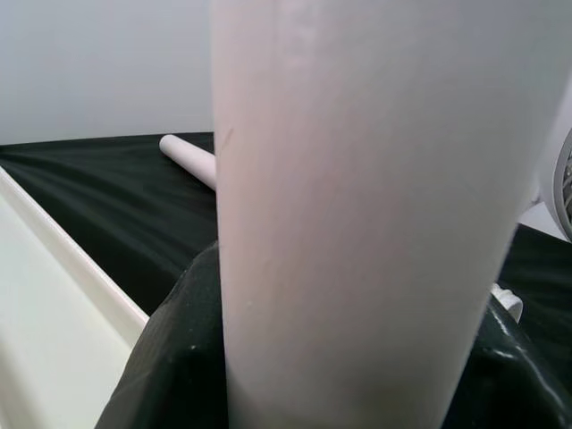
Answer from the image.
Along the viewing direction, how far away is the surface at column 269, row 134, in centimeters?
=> Approximately 4.9cm.
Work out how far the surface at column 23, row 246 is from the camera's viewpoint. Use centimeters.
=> Approximately 24.0cm.
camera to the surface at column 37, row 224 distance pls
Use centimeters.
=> Approximately 25.6cm.
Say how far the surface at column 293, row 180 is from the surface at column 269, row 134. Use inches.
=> Approximately 0.3in.
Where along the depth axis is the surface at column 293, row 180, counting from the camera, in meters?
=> Approximately 0.050m.
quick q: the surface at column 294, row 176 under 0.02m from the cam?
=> No.
